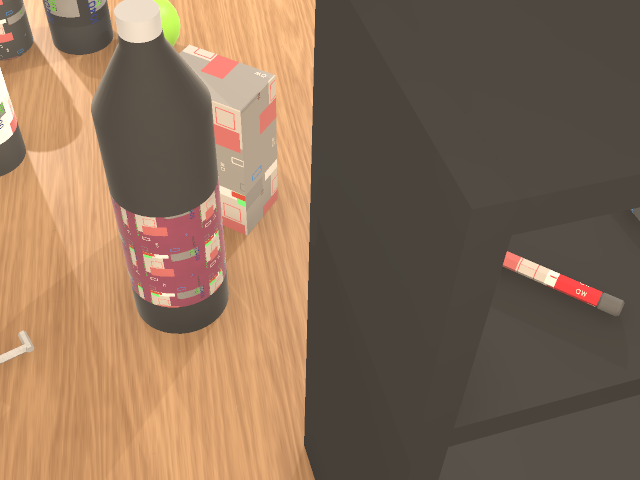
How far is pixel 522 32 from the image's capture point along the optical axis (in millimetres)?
312

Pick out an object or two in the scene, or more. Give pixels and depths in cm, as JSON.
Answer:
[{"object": "bottle", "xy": [162, 174], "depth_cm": 60.5}]

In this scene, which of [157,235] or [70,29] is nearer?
[157,235]

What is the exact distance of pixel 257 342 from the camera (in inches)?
29.49

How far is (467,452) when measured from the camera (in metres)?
0.507

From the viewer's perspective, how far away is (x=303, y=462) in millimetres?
672

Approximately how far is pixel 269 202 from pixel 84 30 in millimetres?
355

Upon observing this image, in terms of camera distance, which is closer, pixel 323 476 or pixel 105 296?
pixel 323 476

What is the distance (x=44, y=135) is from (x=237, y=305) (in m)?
0.331

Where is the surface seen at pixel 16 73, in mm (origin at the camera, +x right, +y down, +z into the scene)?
(-370, -203, 1002)

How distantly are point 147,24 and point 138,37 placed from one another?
0.011m

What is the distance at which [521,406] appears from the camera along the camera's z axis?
0.367m

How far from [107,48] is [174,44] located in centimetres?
8.9

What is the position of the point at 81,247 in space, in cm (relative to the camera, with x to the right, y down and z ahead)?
(-23.7, 0.7, 81.9)

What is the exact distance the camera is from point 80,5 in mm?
981

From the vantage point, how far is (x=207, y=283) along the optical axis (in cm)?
71.8

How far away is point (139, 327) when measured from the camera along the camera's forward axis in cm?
75.7

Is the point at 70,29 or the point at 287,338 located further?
the point at 70,29
